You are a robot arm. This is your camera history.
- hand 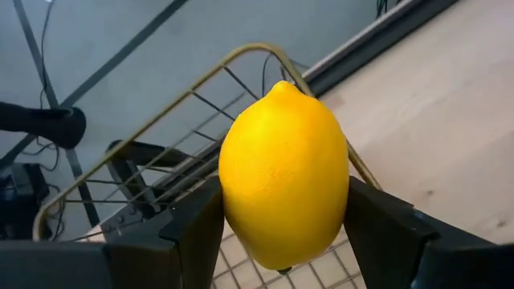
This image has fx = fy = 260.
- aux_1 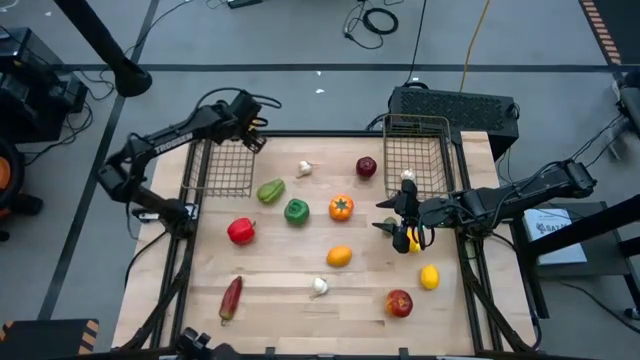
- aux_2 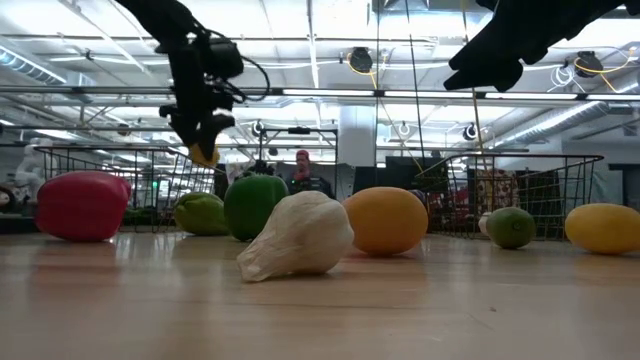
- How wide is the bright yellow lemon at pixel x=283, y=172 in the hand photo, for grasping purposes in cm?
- 4.5 cm.
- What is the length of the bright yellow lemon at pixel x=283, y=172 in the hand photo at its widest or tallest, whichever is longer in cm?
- 6.8 cm.
